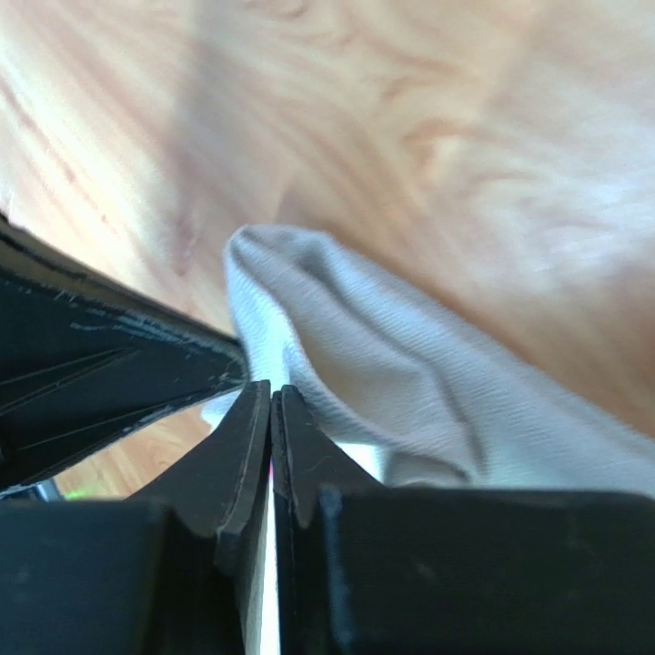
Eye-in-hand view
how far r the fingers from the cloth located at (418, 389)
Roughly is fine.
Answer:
It measures 0.04 metres.
